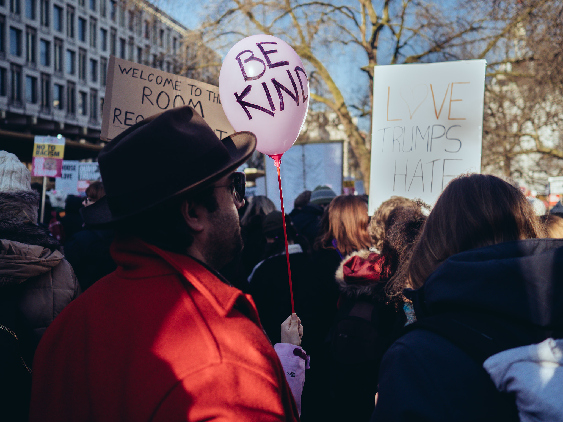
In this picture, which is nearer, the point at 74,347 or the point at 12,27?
the point at 74,347

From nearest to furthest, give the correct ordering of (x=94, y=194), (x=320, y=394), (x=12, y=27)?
(x=320, y=394)
(x=94, y=194)
(x=12, y=27)

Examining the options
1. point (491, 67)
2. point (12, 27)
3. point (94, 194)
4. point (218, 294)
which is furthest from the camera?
point (12, 27)

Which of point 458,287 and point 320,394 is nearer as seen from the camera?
point 458,287

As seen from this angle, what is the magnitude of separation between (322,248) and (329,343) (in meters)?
0.71

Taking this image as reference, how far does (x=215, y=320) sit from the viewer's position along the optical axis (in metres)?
0.98

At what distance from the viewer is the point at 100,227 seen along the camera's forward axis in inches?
46.7

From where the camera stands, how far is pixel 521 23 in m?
7.60

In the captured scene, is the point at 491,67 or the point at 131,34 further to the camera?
the point at 131,34

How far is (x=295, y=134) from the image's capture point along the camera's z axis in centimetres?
261

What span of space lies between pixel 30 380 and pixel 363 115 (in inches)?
531

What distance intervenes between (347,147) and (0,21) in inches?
1196

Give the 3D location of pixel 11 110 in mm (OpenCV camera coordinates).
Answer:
(-20102, -7527, 31000)

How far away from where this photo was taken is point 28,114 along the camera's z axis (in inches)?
1238

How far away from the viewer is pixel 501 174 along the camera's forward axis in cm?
183

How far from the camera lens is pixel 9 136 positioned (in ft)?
43.6

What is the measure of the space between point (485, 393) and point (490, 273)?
291mm

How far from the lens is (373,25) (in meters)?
11.7

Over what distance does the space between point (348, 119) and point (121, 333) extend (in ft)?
39.6

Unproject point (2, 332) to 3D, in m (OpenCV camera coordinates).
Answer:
(-1.10, 0.48, 1.64)

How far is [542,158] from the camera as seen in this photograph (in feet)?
48.5

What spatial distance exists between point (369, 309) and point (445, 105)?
203 centimetres

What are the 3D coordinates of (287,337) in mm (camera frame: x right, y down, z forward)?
(29, 562, 1846)
